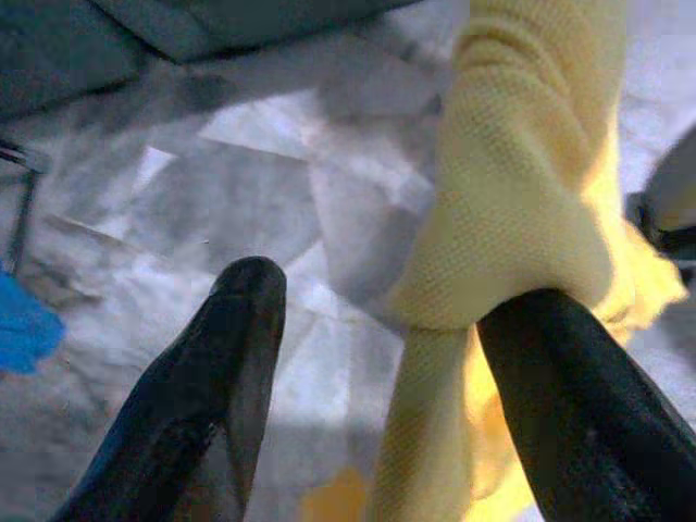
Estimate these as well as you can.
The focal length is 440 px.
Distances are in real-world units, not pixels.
The segment joining the point at column 161, row 187 and the point at column 587, row 388 has a length of 44.2in.
As far as I can tell, the point at column 576, row 151 is 3.4in from the camera.
Comparing the point at column 141, row 344 and the point at column 536, row 136, the more distant object is the point at column 141, row 344.
The point at column 587, row 388 lies at roughly 2.4in from the camera.
Comparing the point at column 42, row 472 with the point at column 64, row 208, the nearer to the camera is the point at column 42, row 472.
